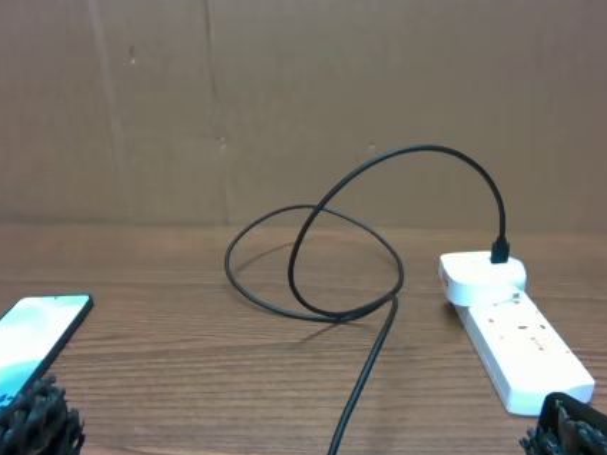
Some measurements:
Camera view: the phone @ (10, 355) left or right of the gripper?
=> Should be left.
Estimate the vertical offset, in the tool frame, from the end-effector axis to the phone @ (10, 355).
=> Shift 17.5 centimeters down.
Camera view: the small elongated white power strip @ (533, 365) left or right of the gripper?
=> Should be right.
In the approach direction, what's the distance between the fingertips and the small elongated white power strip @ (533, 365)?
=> 20.0 centimeters or so.
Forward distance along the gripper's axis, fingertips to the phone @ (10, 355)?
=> 24.0 centimeters or so.
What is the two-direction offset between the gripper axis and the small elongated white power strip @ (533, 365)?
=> Shift 15.9 centimeters right and 15.0 centimeters down.
